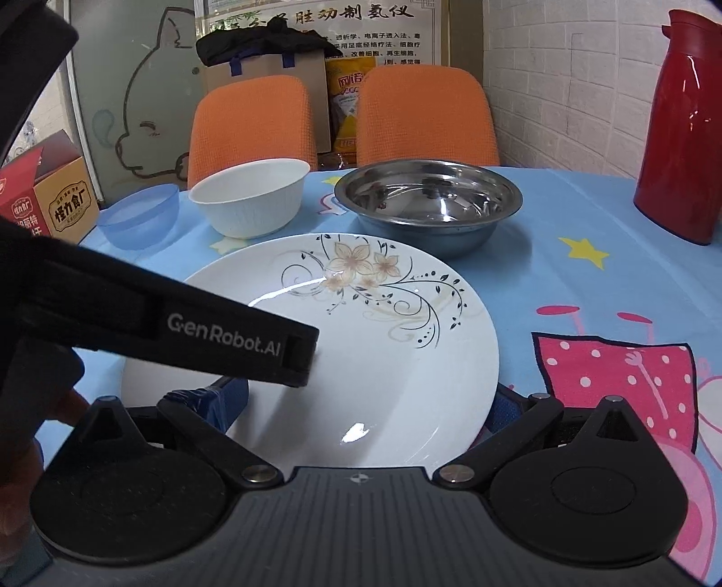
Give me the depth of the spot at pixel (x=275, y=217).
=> 27.7 centimeters
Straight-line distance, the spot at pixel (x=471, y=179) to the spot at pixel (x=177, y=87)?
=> 143.4 centimeters
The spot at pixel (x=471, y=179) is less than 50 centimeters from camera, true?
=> yes
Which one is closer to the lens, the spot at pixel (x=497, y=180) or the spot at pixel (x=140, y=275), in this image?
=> the spot at pixel (x=140, y=275)
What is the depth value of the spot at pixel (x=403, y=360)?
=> 16.7 centimeters
